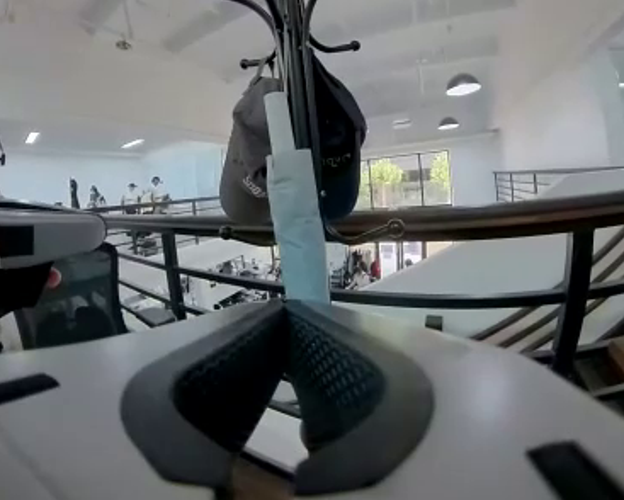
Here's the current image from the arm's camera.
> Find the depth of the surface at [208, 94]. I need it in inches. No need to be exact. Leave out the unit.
172
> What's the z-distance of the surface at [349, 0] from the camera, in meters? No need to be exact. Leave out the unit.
2.46
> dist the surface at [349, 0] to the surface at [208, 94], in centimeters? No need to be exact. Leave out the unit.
336
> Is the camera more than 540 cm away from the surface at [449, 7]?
No.
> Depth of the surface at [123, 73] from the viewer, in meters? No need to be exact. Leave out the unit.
3.03
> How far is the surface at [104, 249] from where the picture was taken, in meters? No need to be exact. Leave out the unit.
0.99
